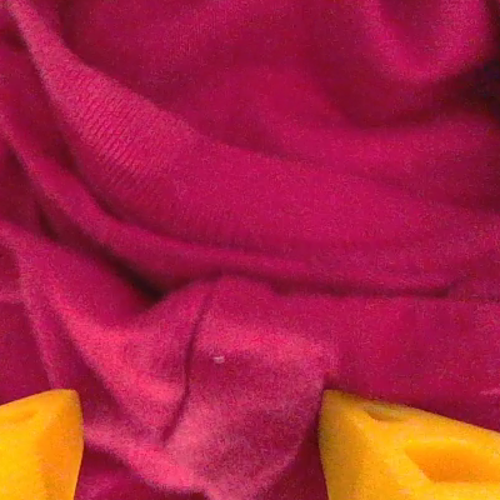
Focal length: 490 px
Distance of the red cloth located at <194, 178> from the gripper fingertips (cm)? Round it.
5 cm

